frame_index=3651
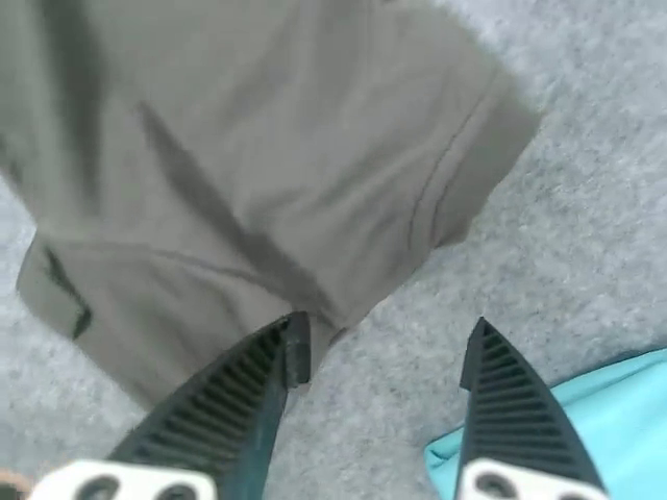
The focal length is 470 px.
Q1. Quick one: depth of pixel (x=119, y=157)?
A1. 7.4 in

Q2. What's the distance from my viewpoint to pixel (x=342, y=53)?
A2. 7.4 in

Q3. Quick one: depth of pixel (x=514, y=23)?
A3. 7.6 in

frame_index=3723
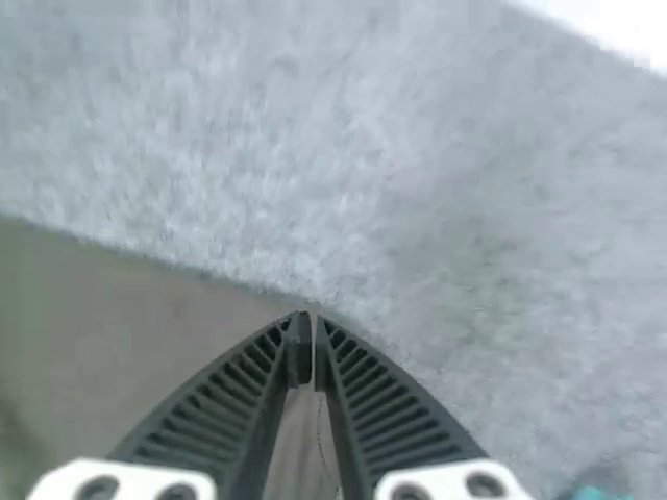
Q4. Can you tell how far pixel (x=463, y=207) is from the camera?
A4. 10.9 in

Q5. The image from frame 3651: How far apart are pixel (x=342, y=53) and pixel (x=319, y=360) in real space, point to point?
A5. 5.3 in

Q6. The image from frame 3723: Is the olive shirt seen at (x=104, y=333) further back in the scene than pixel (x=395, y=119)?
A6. no

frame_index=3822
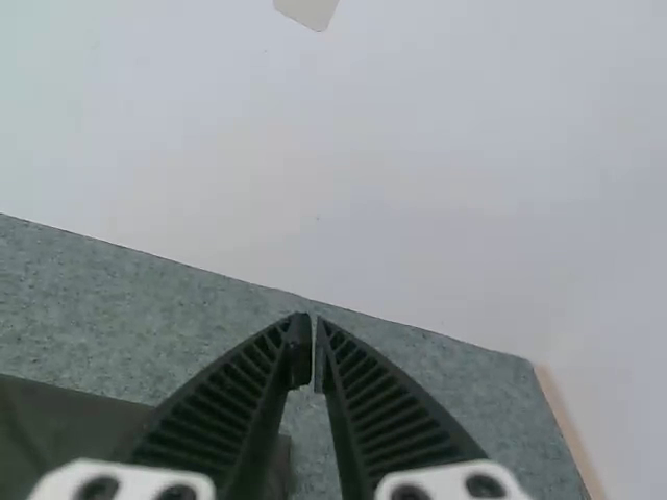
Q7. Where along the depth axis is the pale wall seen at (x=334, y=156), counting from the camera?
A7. 20.8 in

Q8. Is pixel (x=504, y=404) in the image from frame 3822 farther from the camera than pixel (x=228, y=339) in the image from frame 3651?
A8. yes

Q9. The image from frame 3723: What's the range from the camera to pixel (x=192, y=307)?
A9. 9.5 in

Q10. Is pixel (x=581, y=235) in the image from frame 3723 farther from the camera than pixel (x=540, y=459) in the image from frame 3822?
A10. no

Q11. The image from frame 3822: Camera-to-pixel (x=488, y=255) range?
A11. 23.9 in

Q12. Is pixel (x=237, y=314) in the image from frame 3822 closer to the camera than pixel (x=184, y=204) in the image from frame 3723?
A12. no

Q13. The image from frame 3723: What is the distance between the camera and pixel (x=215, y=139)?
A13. 9.8 in

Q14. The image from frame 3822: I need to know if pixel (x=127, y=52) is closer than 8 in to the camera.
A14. no

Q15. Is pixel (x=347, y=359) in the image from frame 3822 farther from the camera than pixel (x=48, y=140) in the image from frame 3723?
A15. no

